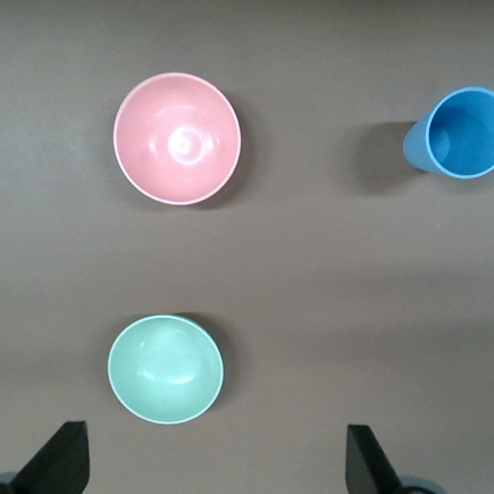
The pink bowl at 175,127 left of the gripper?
Yes
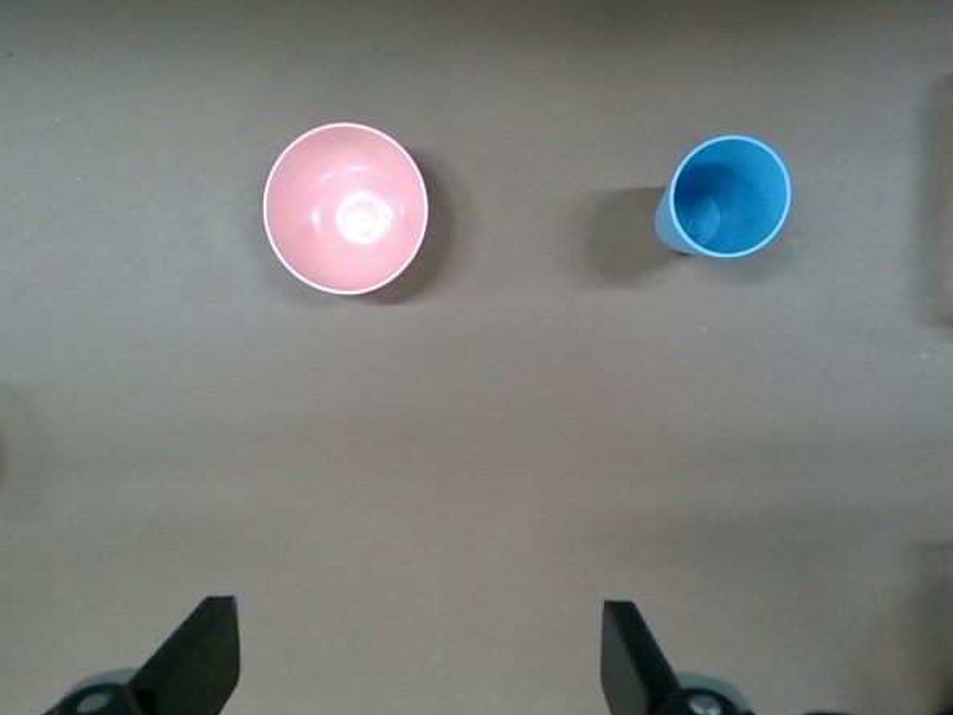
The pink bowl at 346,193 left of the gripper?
Yes
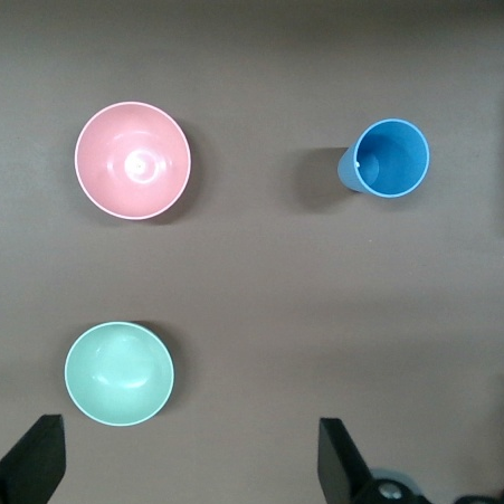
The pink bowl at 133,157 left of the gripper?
Yes
